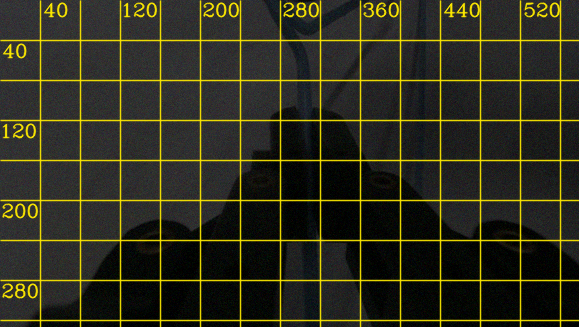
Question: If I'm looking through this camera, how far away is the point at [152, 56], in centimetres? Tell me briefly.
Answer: The depth is 18.0 centimeters.

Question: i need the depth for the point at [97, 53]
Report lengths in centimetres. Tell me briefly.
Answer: Roughly 17.2 centimeters from the viewpoint.

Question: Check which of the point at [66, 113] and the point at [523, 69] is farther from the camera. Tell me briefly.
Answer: The point at [523, 69] is further.

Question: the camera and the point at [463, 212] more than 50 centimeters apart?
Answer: No.

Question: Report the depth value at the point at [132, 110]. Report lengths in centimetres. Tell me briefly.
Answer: Looks like 16.5 centimeters.

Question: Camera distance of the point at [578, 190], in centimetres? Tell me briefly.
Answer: About 22.0 centimeters from the camera.

